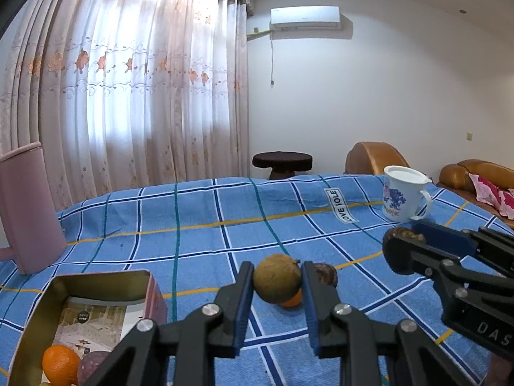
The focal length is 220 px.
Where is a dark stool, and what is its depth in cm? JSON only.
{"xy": [282, 161], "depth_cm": 202.8}
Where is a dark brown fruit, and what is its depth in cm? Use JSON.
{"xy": [326, 274], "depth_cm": 22.3}
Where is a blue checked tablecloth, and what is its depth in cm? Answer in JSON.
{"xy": [198, 226], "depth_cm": 36.5}
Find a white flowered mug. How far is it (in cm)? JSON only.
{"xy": [405, 194], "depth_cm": 36.8}
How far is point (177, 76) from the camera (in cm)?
119.8
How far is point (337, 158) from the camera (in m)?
2.44
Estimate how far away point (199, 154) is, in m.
1.67
